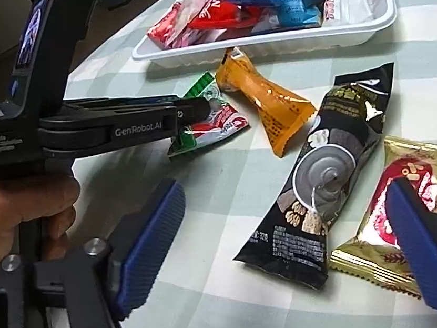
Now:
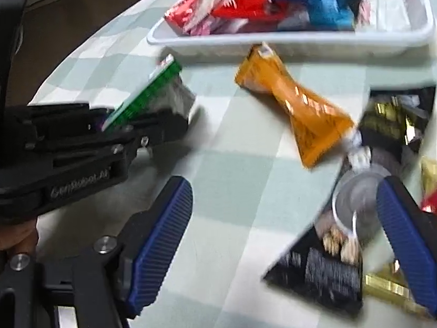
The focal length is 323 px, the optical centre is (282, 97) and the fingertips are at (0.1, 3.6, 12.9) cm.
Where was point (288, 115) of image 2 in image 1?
[257, 109]
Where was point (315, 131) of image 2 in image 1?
[281, 120]
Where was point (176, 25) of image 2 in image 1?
[158, 40]
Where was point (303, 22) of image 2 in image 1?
[273, 25]
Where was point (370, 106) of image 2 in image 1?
[330, 91]
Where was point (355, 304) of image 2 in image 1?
[320, 275]
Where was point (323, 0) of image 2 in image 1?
[289, 2]
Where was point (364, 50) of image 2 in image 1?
[331, 44]
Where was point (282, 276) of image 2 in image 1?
[253, 256]
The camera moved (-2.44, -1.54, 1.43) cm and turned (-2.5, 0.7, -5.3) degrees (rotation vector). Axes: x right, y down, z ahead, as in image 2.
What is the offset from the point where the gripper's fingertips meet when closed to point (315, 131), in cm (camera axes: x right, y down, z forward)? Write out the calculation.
Match in image 1: (281, 120)
Lens distortion: small
With the camera's turn undone = (281, 120) rotated by (2.5, -0.7, 5.3) degrees = (276, 106)
Shift in x = 276 - 315 = -39 px
Pixels from centre = 276 - 282 = -6 px
Depth = (focal length × move right - pixels from centre × move ahead) / shift = (323 × (-2.44) - (-6) × 1.43) / (-39) = (-788.12 - (-8.58)) / (-39) = -779.54 / (-39) = 20.0 cm
Right of the camera = (x - centre x) × depth / focal length = (315 - 282) × 20.0 / 323 = 2.0 cm
Down from the camera = (y - centre y) × depth / focal length = (131 - 97) × 20.0 / 323 = 2.1 cm
From the fingertips = (right, down, depth) - fingertips = (2.0, 2.1, 20.0) - (0.1, 3.6, 12.9) = (1.9, -1.5, 7.1) cm
Between the fingers? no
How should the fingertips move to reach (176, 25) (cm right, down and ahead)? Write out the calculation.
Match in image 1: (158, 40)
Lens distortion: too large to triangulate
Depth by eye ≈ 33.7 cm
Right of the camera ≈ -11.7 cm
Down from the camera ≈ -8.0 cm
From the fingertips = (right, down, depth) - fingertips = (-11.7, -8.0, 33.7) - (0.1, 3.6, 12.9) = (-11.8, -11.6, 20.8) cm
Between the fingers? no
